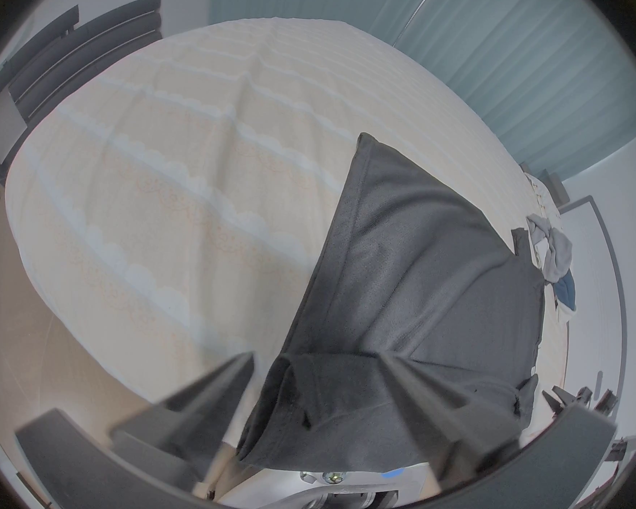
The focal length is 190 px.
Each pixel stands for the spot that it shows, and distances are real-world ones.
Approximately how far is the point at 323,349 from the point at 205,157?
0.166 meters

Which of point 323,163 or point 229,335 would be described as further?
point 323,163

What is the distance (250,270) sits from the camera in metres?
0.116

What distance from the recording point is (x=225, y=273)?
110 millimetres

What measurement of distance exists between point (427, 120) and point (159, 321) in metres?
0.492

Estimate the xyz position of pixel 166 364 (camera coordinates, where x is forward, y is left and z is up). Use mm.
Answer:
(83, 92, -66)

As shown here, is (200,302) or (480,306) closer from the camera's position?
(200,302)

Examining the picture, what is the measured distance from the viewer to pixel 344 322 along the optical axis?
0.395 feet

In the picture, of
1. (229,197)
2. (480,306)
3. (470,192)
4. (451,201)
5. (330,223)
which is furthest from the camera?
(470,192)

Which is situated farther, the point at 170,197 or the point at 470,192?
the point at 470,192

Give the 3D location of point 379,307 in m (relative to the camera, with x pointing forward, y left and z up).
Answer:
(0.131, -0.045, -0.038)

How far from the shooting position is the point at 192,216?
0.365ft

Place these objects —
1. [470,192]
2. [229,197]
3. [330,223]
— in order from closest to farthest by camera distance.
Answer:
1. [229,197]
2. [330,223]
3. [470,192]

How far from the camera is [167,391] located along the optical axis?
79 millimetres

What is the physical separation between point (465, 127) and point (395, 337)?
2.270ft

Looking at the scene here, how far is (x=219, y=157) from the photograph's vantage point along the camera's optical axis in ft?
0.422

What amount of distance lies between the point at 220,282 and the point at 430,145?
1.154 ft

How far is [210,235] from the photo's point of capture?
0.112 meters

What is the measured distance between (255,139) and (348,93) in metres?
0.190

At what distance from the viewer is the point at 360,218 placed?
153 millimetres

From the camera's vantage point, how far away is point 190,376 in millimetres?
86

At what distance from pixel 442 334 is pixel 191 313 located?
196 mm

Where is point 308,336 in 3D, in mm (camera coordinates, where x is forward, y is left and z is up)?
(110, 6, -50)
